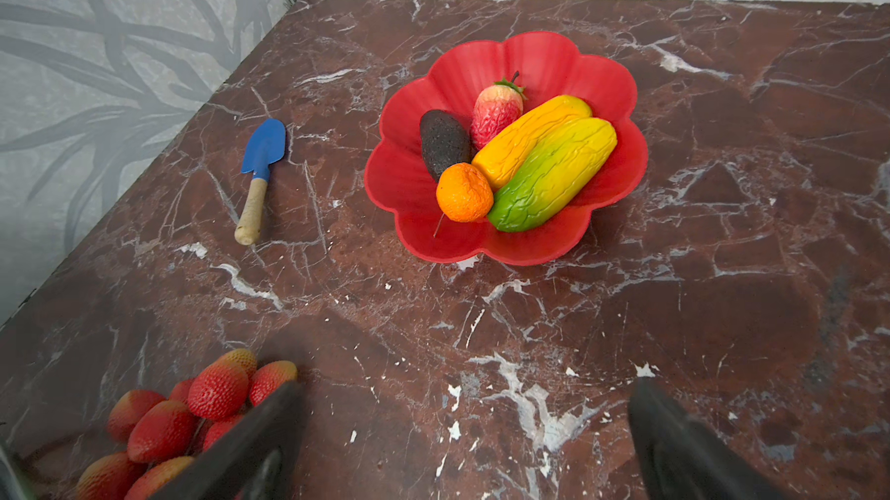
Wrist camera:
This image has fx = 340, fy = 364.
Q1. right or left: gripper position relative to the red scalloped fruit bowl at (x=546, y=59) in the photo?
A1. Left

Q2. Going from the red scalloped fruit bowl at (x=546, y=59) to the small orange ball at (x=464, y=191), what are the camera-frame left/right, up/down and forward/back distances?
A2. Left: 88 mm; down: 134 mm; back: 81 mm

